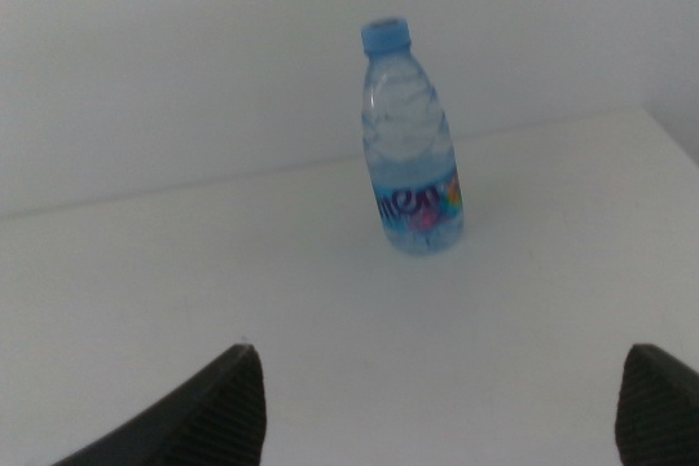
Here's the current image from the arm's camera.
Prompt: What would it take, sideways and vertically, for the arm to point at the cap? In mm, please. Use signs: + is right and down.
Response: -23, -59

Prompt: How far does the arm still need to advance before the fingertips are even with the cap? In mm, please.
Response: 302

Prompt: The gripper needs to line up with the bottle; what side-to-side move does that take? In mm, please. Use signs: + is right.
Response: -9

